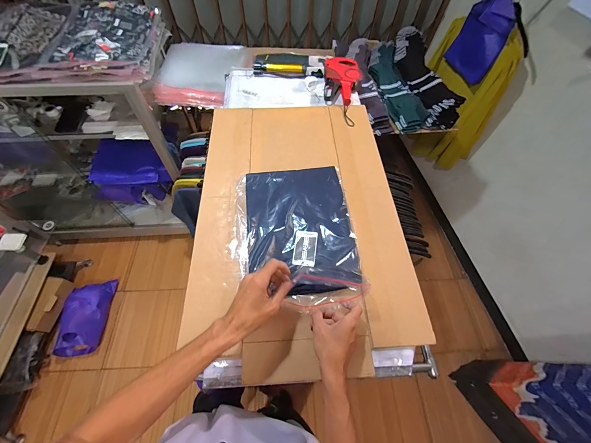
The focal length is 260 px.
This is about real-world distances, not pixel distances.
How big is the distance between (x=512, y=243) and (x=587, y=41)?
906 mm

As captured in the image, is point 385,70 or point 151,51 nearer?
point 151,51

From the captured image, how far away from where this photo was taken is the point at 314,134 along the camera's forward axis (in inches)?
32.46

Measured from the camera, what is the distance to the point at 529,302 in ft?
4.358

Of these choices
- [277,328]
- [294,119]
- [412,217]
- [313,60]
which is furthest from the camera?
[313,60]

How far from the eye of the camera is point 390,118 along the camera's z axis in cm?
102.7

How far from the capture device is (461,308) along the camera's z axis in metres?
1.483

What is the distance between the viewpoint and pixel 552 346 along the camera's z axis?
124.5 centimetres

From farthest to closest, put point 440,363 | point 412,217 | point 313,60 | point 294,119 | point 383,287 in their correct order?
point 440,363 > point 313,60 > point 412,217 > point 294,119 > point 383,287

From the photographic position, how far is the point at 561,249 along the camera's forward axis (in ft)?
4.061

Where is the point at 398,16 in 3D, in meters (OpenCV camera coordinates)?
(0.706, -1.399, 1.806)

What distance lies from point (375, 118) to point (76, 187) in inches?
60.53

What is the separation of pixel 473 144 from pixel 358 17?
115.8cm

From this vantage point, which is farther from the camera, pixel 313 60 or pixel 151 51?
pixel 313 60

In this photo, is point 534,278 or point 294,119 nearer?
point 294,119

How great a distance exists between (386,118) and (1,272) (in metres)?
2.075

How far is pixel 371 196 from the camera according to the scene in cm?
69.3

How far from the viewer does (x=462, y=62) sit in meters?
1.286

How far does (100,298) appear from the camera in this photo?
139.5 cm

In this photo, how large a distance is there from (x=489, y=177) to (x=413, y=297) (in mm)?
1315

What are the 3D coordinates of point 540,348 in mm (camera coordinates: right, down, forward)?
(1189, 617, 1285)

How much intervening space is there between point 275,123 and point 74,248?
1578mm

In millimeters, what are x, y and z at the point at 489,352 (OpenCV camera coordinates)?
(976, 657, 1331)
